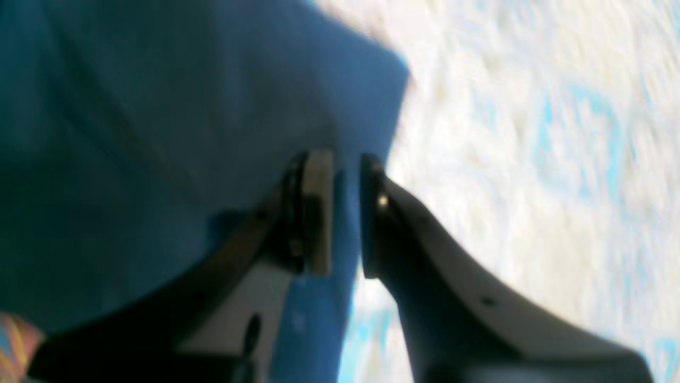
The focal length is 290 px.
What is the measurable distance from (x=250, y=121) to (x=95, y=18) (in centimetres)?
8.4

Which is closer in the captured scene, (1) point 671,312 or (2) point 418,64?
(2) point 418,64

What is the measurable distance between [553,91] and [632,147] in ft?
0.315

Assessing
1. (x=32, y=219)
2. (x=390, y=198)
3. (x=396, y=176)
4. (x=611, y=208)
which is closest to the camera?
(x=390, y=198)

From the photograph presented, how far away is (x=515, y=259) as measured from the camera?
221 millimetres

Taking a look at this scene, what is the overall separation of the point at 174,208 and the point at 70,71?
0.078 metres

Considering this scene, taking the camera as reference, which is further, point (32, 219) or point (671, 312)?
point (671, 312)

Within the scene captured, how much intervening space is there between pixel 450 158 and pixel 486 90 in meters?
0.058

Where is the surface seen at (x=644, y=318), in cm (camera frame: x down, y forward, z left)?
(11.1, 25.2, -26.9)

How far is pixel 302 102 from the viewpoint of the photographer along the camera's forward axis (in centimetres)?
16.0

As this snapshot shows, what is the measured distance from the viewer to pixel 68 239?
0.445ft

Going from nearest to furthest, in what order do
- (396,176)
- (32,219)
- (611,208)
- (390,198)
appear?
(390,198) < (32,219) < (396,176) < (611,208)

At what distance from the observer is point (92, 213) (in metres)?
0.138

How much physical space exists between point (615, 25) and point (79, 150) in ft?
1.272

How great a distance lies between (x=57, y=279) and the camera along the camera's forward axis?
13.4 cm

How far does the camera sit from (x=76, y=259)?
136mm

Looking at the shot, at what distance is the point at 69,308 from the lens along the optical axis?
0.135 meters

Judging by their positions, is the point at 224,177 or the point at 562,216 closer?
the point at 224,177

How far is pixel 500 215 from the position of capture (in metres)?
0.217

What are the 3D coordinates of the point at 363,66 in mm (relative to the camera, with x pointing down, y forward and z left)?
(-73, 168, -14)

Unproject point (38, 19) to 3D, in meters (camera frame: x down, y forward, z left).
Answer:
(-0.080, 0.132, 0.140)

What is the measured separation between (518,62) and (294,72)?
0.569 feet

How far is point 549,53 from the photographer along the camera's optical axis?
0.737ft
